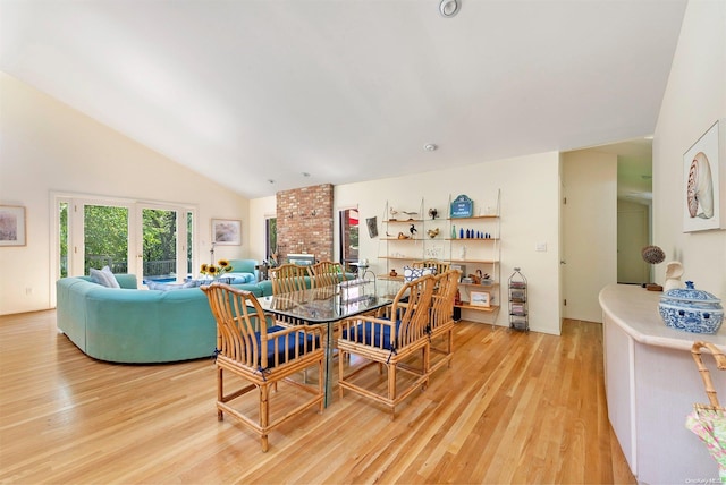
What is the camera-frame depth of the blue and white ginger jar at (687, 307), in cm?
128.0
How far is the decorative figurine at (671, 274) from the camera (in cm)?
191.3
